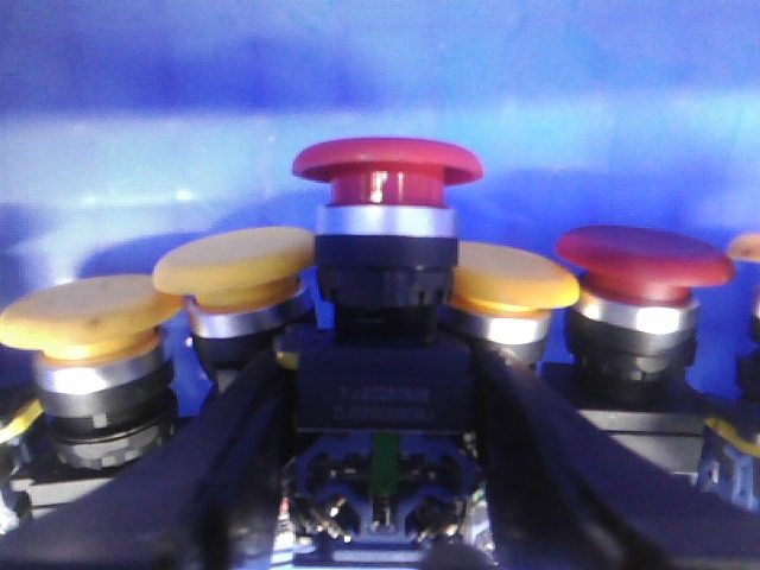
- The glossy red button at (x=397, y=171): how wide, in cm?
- Approximately 1.1 centimeters
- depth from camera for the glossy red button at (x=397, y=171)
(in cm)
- Approximately 10.4 centimeters
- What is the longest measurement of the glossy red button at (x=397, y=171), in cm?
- Approximately 3.5 centimeters
